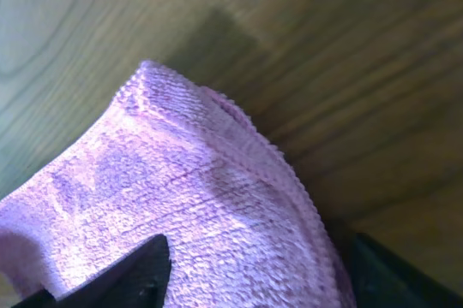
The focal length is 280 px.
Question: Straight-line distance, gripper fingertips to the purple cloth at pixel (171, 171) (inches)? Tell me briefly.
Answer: About 2.0 inches straight-line.

